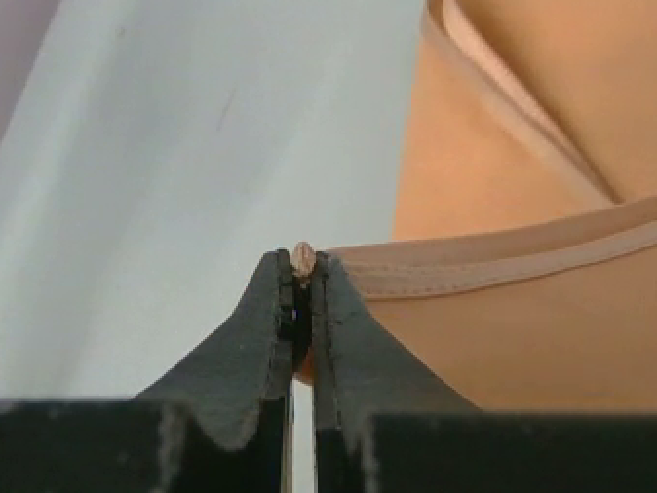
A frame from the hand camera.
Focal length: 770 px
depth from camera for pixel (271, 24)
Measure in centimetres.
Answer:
~41.2 cm
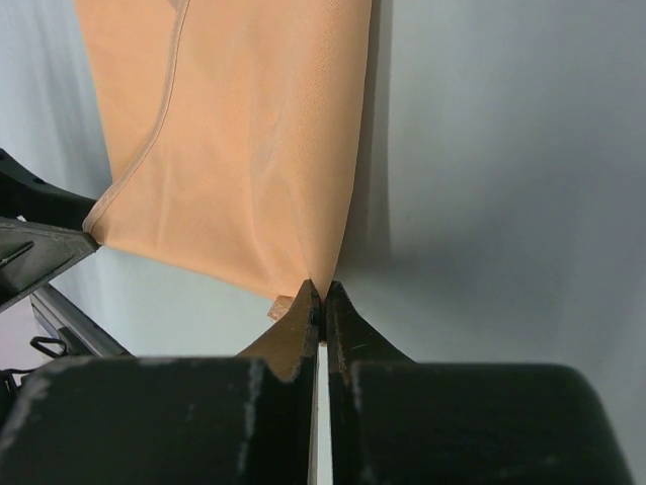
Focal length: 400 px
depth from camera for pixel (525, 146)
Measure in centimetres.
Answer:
~9.9 cm
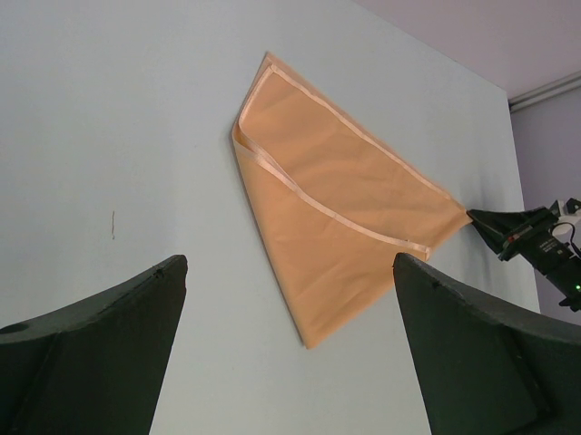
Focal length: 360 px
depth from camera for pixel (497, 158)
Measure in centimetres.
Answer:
~77.4 cm
